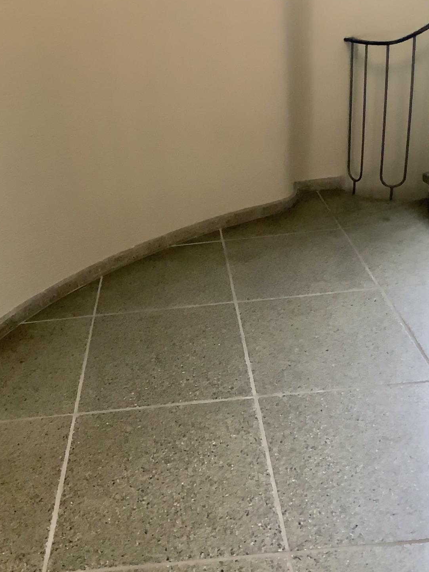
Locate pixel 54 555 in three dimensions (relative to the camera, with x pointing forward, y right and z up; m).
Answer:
(1.75, -0.45, -0.76)

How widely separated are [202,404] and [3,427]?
0.73 metres

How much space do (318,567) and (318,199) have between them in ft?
9.25

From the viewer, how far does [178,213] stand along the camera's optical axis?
3.61 m

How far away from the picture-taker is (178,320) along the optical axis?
2.86 m

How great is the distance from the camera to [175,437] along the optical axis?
217cm

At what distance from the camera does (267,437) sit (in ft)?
7.00

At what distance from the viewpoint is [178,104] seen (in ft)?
11.0

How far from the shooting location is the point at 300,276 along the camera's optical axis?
3157 mm

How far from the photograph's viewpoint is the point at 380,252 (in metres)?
3.34

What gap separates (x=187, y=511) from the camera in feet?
6.13

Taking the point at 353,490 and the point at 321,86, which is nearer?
the point at 353,490

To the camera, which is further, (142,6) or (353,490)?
(142,6)

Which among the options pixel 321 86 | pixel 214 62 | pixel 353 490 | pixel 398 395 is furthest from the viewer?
pixel 321 86

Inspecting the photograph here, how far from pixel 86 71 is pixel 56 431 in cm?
169

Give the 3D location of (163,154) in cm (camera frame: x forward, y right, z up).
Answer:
(341, -27, 71)

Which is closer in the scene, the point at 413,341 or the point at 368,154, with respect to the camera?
the point at 413,341

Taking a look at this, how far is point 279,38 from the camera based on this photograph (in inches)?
140

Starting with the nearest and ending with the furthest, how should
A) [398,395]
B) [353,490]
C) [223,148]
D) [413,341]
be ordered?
[353,490] → [398,395] → [413,341] → [223,148]

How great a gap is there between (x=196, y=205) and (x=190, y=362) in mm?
1349

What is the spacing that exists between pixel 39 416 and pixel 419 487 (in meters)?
1.34

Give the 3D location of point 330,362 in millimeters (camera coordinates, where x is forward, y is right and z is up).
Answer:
(2490, 454, -302)

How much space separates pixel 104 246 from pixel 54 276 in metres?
0.35
